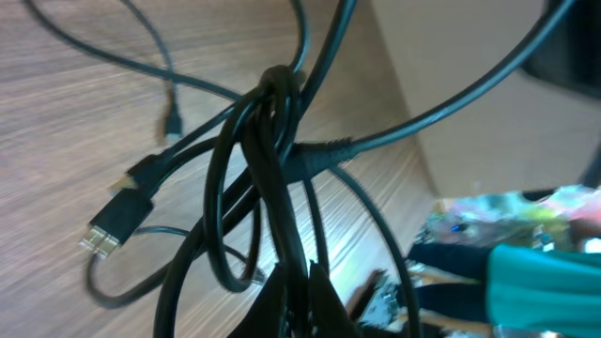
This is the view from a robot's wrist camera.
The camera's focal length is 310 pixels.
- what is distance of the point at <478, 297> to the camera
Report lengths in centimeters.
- 119 cm
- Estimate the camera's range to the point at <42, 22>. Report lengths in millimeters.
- 285 mm
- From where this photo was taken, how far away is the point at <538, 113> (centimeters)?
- 67 cm
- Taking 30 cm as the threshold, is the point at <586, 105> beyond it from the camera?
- yes
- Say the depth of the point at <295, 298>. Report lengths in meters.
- 0.08 m
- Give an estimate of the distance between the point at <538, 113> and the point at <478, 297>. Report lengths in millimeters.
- 832 mm
